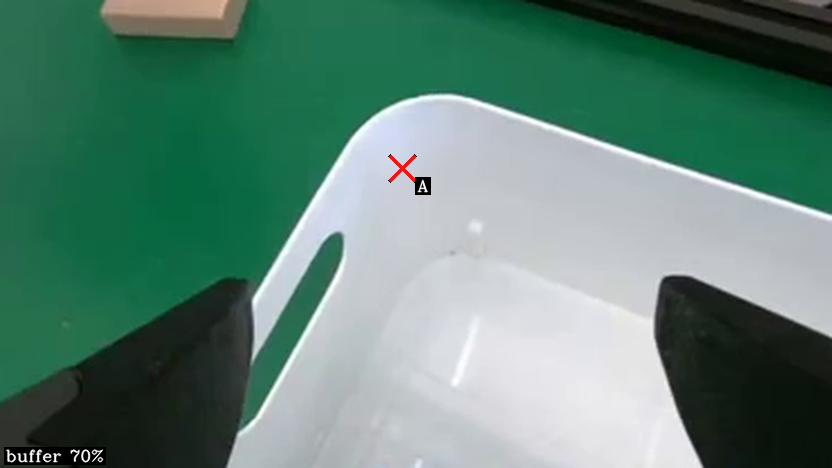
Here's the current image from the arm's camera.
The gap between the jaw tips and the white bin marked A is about nine centimetres.
